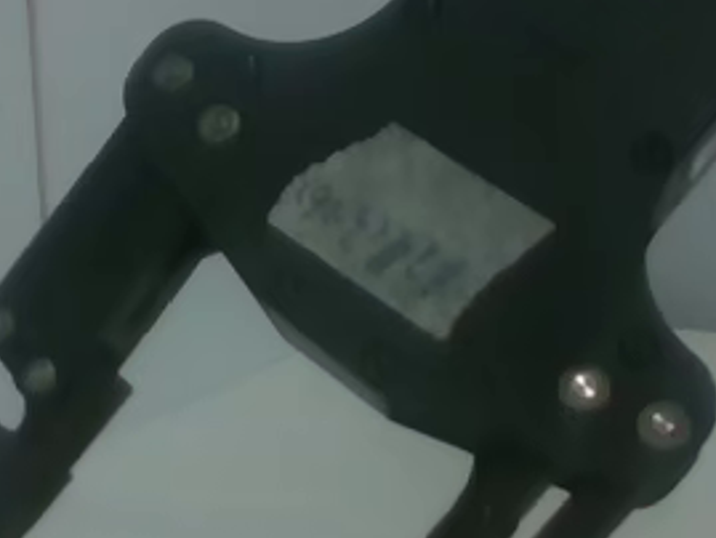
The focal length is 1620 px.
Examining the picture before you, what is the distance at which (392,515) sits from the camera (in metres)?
0.605

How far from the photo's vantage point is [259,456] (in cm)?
67.3

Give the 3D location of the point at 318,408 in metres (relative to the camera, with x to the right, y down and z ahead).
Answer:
(-0.018, 0.063, 0.738)

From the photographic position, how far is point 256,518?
602 mm

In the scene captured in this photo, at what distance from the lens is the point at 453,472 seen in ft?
2.135

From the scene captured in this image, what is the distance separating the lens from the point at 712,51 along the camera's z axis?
0.207 metres

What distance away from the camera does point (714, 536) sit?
584 millimetres

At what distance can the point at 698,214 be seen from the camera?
919mm

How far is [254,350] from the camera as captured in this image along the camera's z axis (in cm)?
79.3

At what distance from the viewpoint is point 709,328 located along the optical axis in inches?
36.66
